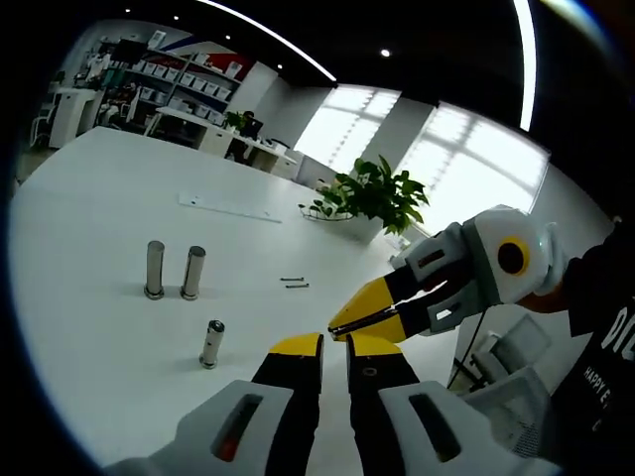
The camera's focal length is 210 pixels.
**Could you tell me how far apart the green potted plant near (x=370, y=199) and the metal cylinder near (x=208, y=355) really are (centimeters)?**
76.7 centimeters

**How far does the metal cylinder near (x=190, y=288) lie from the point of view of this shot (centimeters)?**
20.0 centimeters

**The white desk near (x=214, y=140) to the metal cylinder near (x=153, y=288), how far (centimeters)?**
289.6 centimeters

